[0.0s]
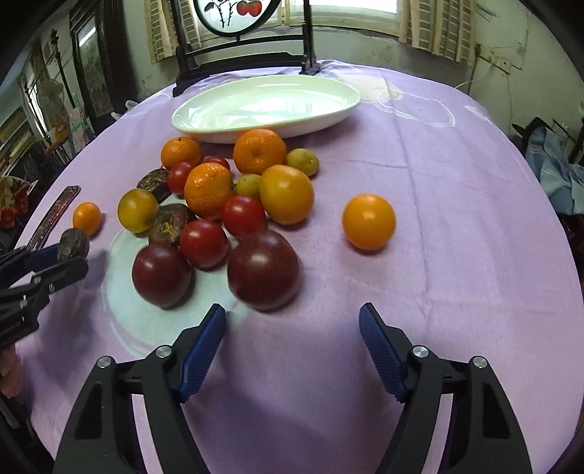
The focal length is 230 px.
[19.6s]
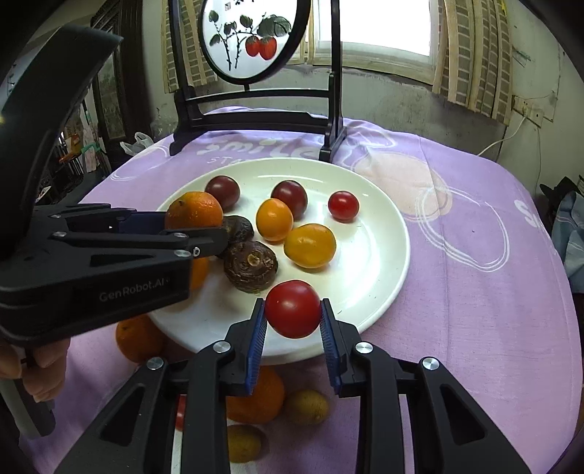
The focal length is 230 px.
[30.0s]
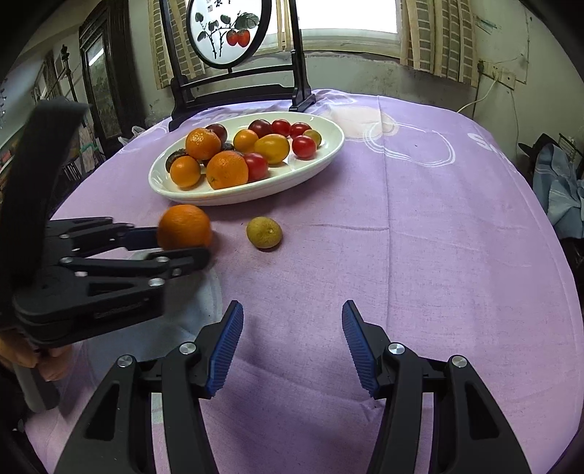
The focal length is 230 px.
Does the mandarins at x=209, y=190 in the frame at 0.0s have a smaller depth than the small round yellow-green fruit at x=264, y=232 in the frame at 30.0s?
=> yep
